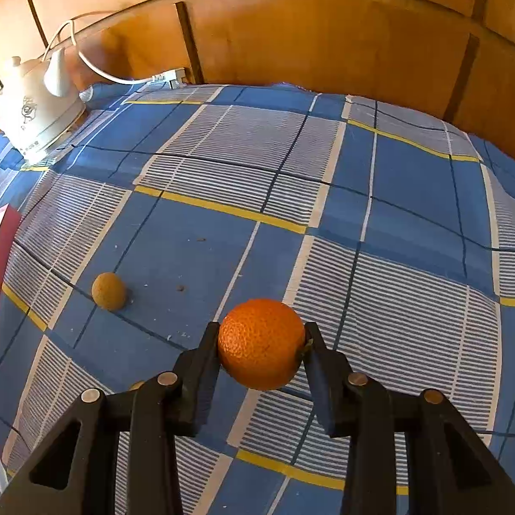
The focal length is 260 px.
1. which direction does the orange near (262,343) need to be dragged to reach the small tan fruit near (109,291), right or left?
left
2. Is the orange near (262,343) thinner than 1.9 inches across?
yes
3. which direction in depth does the small tan fruit near (109,291) travel to get to the orange near (262,343): farther from the camera or closer to it?
closer
